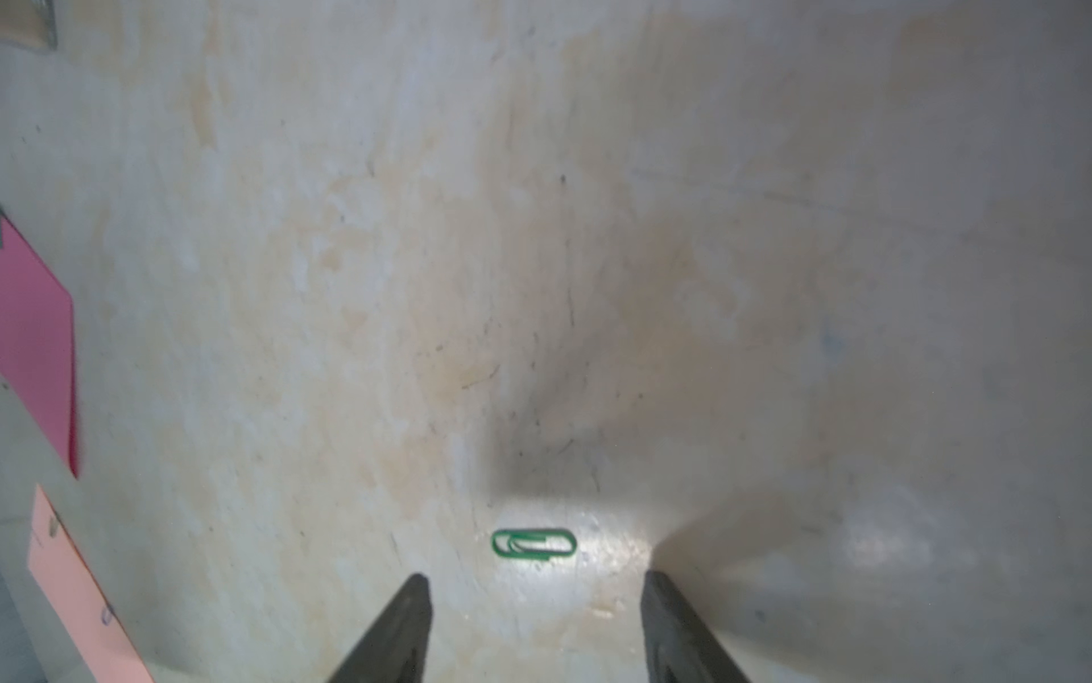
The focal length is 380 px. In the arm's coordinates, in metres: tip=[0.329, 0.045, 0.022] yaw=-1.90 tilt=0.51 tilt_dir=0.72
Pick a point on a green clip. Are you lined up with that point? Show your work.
Green clip: at (534, 543)
Where the gripper would land: (558, 556)
Error right in the image: about -0.007 m
Error up in the image: about 0.002 m
Image right, in the arm's axes = (cos(yaw), sin(yaw)) = (cos(-1.90), sin(-1.90)) = (-0.323, -0.946)
Image up, in the arm's axes = (-sin(yaw), cos(yaw)) = (0.946, -0.323)
Move = error right * image right + error up * image up = -0.007 * (-0.323, -0.946) + 0.002 * (0.946, -0.323) = (0.004, 0.006) m
New position = tip + move = (0.329, 0.045) + (0.004, 0.006) = (0.333, 0.051) m
Length of the move = sqrt(0.004^2 + 0.006^2) = 0.007 m
Lined up (within 0.02 m)? 0.007 < 0.02, so yes
